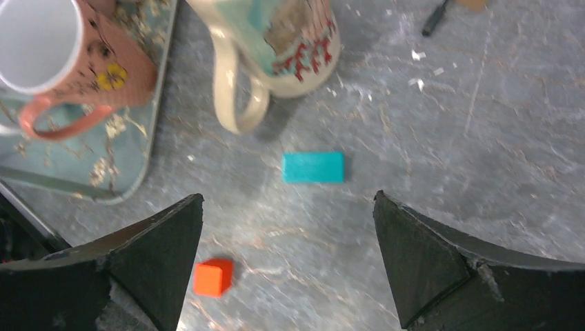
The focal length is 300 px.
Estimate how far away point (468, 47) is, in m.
0.242
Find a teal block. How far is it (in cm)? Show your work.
Position in the image: (308, 167)
Endpoints: (281, 167), (343, 167)
Span in pixels = 343 − 281 = 62 px
Real span ≈ 5.1 cm
Depth = focal length × real span / span in pixels = 300 × 5.1 / 62 = 24.7 cm
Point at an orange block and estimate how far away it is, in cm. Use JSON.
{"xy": [212, 283], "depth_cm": 25.6}
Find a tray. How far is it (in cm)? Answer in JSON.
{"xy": [90, 165], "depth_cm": 31.8}
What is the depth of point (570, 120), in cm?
22.4
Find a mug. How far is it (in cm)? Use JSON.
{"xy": [281, 32], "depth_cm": 17.7}
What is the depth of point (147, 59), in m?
0.282
